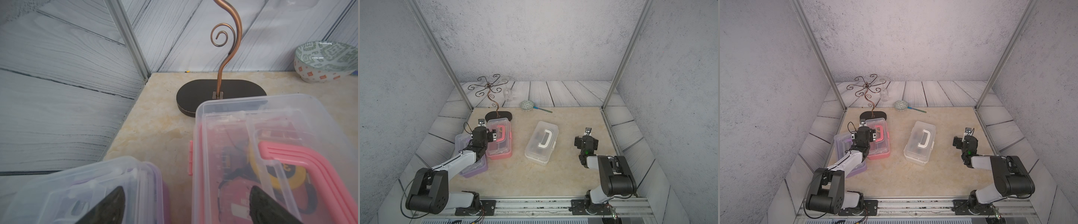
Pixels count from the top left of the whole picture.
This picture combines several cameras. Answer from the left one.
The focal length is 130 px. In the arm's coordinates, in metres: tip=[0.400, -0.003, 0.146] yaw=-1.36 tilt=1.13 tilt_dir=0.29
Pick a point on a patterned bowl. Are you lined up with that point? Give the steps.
Patterned bowl: pixel (325, 62)
Where the gripper would land if lowered vertically: (197, 204)
Error right in the image ≈ 0.326 m
Error up in the image ≈ 0.257 m
Image right, in the arm's axes = (cos(yaw), sin(yaw)) = (cos(-1.36), sin(-1.36)) = (0.209, -0.978)
Image up, in the arm's axes = (-sin(yaw), cos(yaw)) = (0.978, 0.209)
Move = error right × image right + error up × image up = 0.326 × (0.209, -0.978) + 0.257 × (0.978, 0.209) = (0.319, -0.265) m
Target = tip + move = (0.400, -0.003) + (0.319, -0.265) = (0.719, -0.268) m
Distance to move = √(0.319² + (-0.265)²) = 0.415 m
Lined up (within 0.02 m)? 0.415 ≥ 0.02, so no
